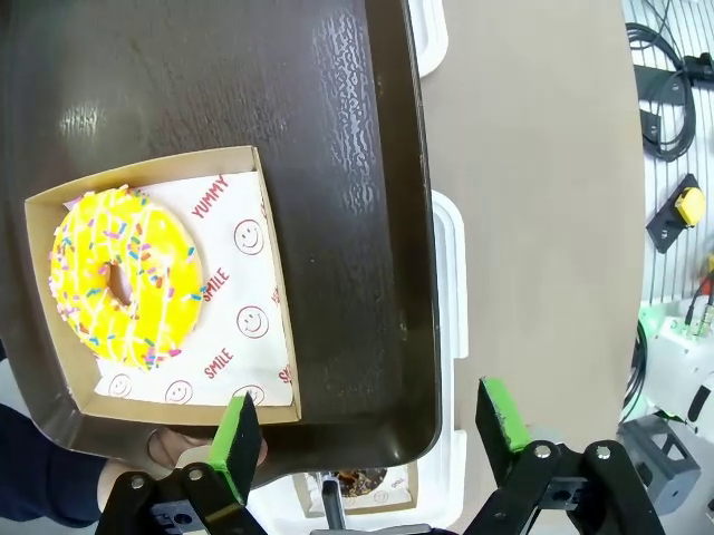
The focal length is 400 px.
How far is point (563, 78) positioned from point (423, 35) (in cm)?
16.7

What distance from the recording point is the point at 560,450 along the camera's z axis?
0.09 m

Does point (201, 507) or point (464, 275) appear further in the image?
point (464, 275)

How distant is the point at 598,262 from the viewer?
0.42m

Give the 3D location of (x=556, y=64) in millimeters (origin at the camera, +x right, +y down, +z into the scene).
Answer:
(221, -231, 365)

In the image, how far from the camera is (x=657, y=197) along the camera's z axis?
54.2 cm

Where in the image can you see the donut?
(127, 276)

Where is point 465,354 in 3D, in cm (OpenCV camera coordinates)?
(11.7, 8.7, 41.1)

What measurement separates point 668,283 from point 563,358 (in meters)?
0.35

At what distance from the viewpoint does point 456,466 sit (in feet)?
1.49

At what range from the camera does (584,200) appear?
400mm

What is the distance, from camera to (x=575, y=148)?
387 millimetres

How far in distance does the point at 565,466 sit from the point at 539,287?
0.37 metres

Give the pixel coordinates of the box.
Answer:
(279, 323)

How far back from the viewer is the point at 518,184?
397 millimetres

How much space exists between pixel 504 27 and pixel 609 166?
0.20 m

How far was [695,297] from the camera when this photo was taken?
536 millimetres

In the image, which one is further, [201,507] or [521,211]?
[521,211]

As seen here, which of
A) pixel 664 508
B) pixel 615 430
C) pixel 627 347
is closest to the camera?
pixel 627 347
